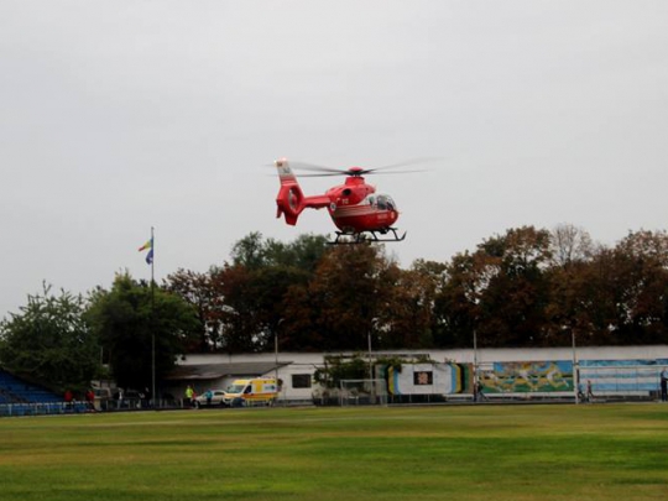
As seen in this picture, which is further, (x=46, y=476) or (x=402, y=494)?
(x=46, y=476)

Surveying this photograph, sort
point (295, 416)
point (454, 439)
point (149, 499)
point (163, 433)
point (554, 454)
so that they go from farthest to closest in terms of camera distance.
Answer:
point (295, 416), point (163, 433), point (454, 439), point (554, 454), point (149, 499)

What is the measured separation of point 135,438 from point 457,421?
14332 mm

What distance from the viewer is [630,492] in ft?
62.0

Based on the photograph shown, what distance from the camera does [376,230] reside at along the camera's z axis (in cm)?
6307

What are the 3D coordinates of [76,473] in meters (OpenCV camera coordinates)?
(-4.88, 4.22, 23.81)

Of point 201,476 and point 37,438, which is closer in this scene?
point 201,476

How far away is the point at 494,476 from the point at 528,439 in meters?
11.2

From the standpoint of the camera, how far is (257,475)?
75.3ft

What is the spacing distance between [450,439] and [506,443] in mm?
2567

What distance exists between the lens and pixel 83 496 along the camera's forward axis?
19.4m

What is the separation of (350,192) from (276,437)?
26.7 metres

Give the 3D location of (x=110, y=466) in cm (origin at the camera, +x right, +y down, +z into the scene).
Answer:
(-446, 433, 2514)

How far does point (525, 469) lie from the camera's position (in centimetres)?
2307

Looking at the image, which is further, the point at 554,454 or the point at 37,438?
the point at 37,438

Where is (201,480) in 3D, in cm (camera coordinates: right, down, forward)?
(-233, 403, 2199)

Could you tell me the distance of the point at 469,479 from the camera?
21357 millimetres

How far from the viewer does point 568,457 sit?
2590 centimetres

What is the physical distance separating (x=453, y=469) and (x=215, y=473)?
444 cm

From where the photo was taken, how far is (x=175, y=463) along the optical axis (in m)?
26.1

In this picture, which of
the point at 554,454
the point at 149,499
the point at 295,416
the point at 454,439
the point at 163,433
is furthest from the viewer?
the point at 295,416

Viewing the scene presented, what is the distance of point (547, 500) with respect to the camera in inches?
711

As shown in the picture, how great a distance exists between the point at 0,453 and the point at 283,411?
133ft
